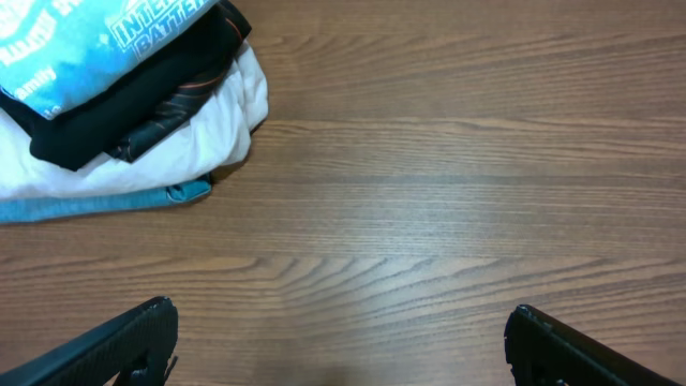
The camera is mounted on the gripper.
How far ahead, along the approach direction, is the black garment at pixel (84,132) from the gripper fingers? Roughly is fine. 21 cm
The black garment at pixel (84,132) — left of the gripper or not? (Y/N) Y
